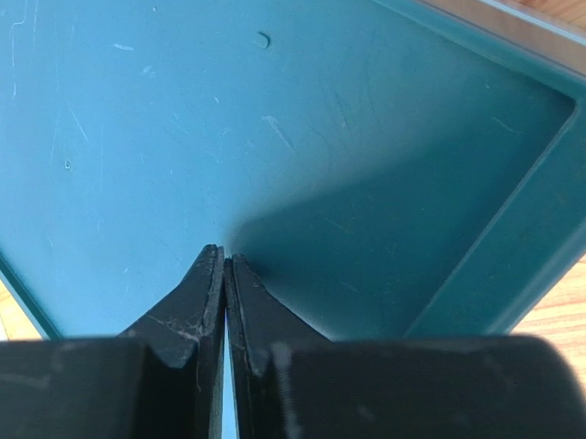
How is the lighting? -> Bright, with a soft shadow
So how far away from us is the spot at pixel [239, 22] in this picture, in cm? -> 13.1
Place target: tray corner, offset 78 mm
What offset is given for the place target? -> The offset given is 78 mm.
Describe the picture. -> A dark gripper with its fingertips together is held over a scuffed teal tray-like object with raised edges, resting on a light wooden surface.
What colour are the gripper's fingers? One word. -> Black
